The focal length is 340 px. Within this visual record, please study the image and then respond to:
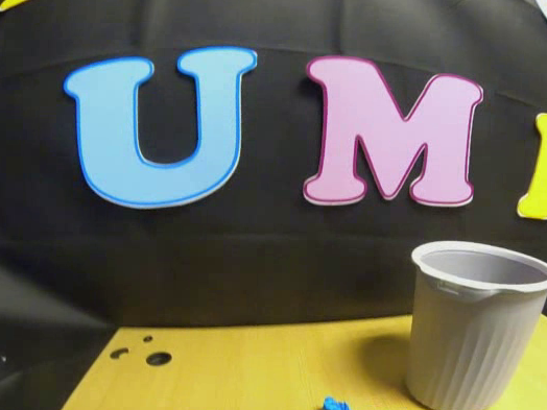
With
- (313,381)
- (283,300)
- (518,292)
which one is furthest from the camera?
(283,300)

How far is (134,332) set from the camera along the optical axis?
621 millimetres

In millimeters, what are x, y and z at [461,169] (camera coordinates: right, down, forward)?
(342, -90, 547)

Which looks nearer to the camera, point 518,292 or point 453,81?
point 518,292

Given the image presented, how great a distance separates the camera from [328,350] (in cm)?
54.9

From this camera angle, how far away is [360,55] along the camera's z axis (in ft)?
1.624

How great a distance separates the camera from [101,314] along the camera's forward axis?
57.3 centimetres

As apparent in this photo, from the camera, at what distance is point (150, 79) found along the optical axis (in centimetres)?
47.7

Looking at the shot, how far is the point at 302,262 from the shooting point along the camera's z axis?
579mm

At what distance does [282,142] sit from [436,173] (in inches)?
10.97

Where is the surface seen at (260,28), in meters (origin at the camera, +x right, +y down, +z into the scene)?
(-0.024, -0.332, 0.476)

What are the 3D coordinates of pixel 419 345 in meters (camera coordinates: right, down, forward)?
(0.201, 0.211, 0.385)

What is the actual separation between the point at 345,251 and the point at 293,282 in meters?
0.112

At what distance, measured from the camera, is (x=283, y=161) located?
536 mm

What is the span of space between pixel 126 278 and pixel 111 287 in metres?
0.043

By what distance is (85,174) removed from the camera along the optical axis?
501 millimetres

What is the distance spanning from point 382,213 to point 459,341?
11.63 inches

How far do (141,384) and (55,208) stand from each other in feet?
1.255

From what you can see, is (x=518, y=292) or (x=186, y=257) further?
(x=186, y=257)

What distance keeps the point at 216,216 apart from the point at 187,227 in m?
0.055

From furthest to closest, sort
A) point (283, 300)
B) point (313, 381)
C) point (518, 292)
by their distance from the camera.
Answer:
point (283, 300), point (313, 381), point (518, 292)

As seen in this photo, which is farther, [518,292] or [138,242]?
[138,242]

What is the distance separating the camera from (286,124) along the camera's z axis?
521 mm
